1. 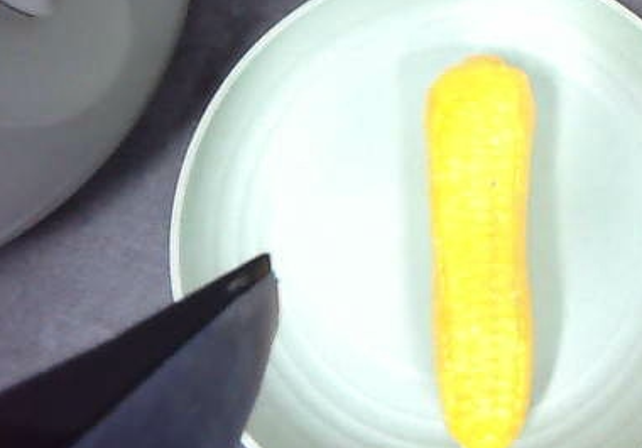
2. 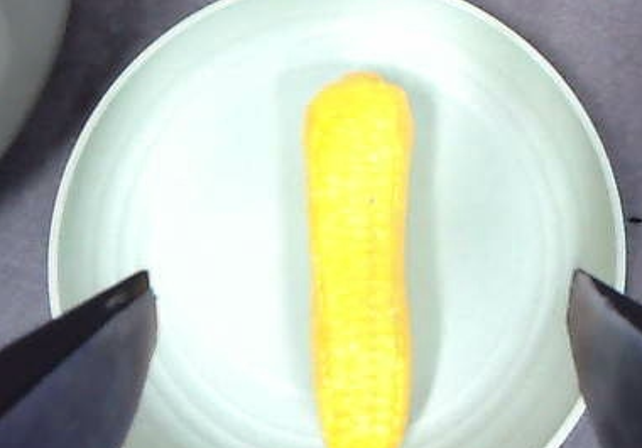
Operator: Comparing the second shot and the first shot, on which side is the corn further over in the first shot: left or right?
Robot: right
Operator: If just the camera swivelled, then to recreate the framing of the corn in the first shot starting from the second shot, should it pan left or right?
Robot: left
